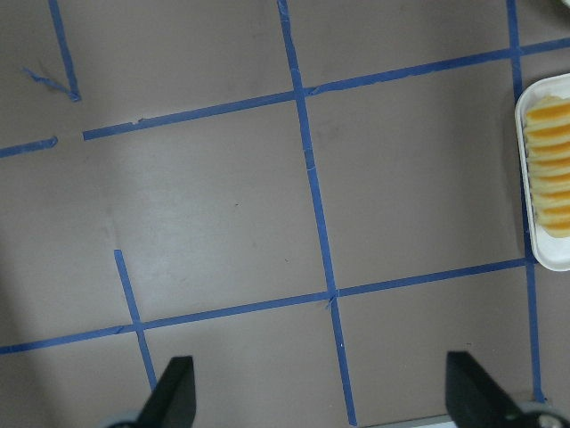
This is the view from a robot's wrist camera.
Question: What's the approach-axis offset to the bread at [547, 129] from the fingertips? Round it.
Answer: Moving straight along its axis, the tool tip reaches the level of the bread at [547, 129] after 28 centimeters.

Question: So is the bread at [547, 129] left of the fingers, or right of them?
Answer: From the hand's current position, the bread at [547, 129] is to the right.

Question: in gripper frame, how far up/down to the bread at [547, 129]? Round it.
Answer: In the tool frame, the vertical correction needed to align with the bread at [547, 129] is 11 centimeters up.

